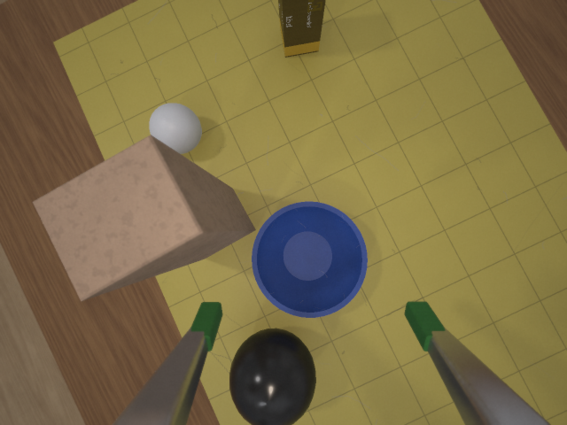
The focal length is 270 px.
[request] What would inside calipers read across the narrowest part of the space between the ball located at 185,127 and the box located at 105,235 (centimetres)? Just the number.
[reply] 3.8
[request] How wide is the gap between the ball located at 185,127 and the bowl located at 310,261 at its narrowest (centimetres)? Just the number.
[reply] 7.9
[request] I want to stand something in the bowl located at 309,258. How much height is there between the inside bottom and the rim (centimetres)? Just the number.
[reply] 2.0
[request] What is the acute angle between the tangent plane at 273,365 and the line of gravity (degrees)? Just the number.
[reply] 53
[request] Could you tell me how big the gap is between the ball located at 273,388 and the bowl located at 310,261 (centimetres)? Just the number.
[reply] 1.1
